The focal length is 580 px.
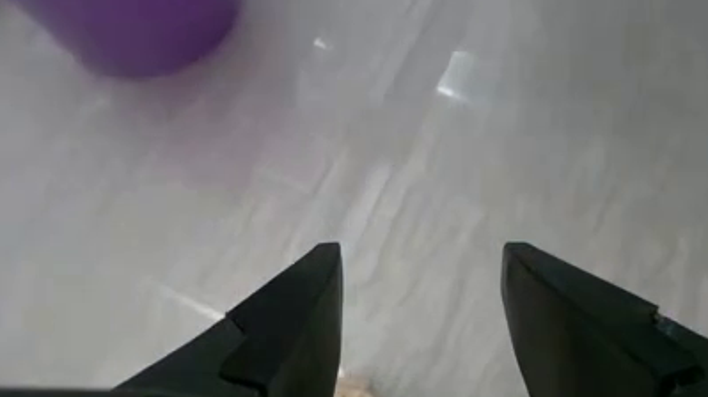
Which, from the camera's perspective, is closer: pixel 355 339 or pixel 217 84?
pixel 355 339

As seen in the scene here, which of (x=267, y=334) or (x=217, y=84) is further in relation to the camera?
(x=217, y=84)

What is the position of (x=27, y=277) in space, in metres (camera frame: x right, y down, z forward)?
(-0.161, 0.039, 0.288)

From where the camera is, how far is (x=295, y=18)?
1.097 feet

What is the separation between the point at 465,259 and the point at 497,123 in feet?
0.256

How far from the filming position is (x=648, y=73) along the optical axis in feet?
1.032

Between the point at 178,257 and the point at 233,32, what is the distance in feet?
0.439

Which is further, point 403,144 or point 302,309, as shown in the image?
point 403,144

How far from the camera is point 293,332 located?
0.231 feet

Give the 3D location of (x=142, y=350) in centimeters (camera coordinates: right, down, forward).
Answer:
(-9.9, 7.1, 27.4)

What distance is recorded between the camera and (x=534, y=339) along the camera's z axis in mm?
91

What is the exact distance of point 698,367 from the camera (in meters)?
0.061

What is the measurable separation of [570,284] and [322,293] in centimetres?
3.7

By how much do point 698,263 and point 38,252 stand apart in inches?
12.92

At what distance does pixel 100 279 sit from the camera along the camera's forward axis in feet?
0.940

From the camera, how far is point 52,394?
36 millimetres

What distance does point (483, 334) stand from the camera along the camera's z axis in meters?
0.271

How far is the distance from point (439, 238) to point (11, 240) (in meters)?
0.216

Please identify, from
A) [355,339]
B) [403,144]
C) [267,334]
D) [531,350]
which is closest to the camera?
[267,334]

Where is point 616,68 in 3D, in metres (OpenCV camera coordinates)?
(0.148, -0.074, 0.317)

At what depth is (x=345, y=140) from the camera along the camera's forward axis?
30.7 centimetres

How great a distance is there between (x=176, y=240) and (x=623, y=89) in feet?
0.829

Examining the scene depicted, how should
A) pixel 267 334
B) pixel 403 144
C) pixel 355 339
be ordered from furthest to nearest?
pixel 403 144 > pixel 355 339 > pixel 267 334
